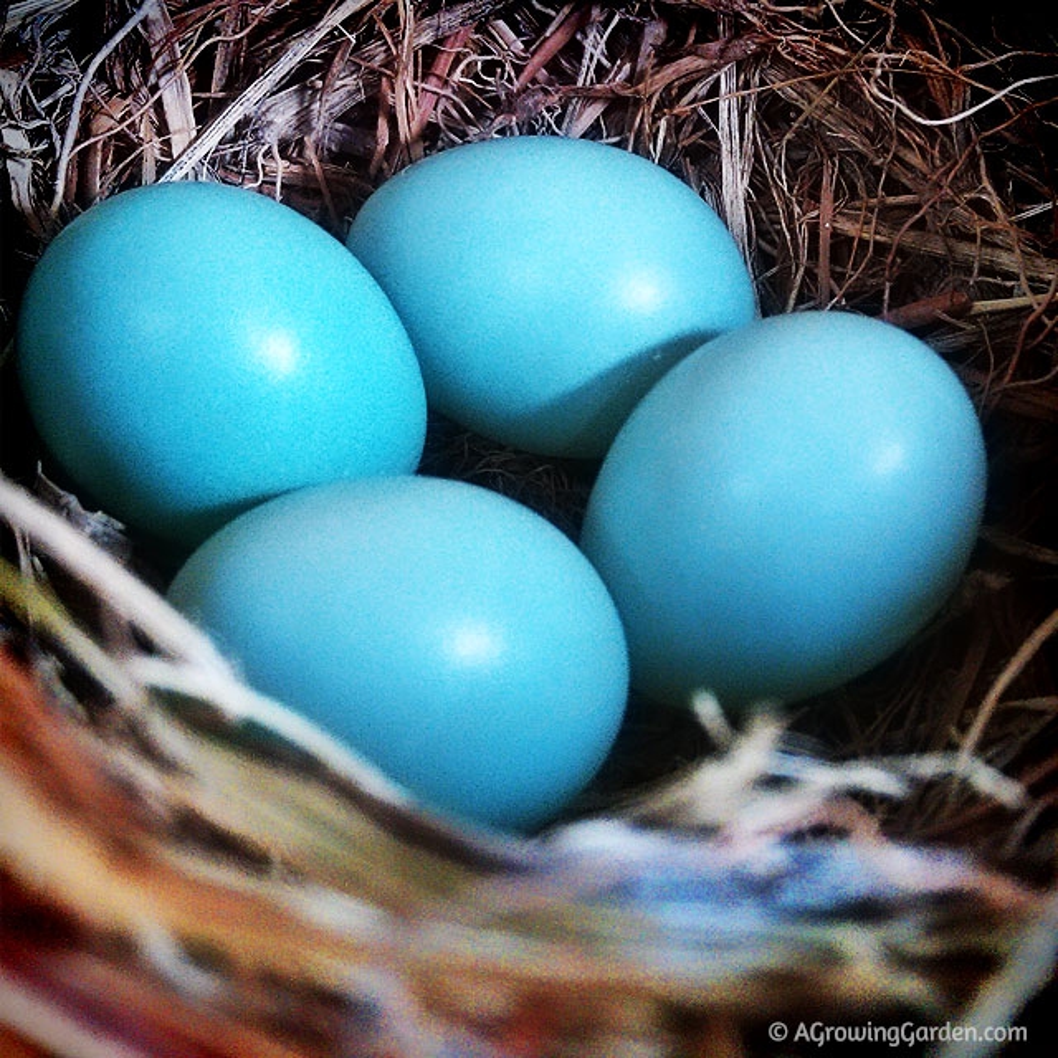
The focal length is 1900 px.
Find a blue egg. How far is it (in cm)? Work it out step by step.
Position in the image: (424, 635)
Endpoints: (215, 536), (615, 731)
Size in the image = sqrt((615 - 215)^2 + (731 - 536)^2) = 445 px
Real size: about 2.0 cm
Depth = focal length * real size / size in the image = 1900 * 2.0 / 445 = 8.5 cm
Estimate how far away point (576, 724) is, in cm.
8.8
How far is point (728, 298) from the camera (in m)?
0.105
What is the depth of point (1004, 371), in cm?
10.5
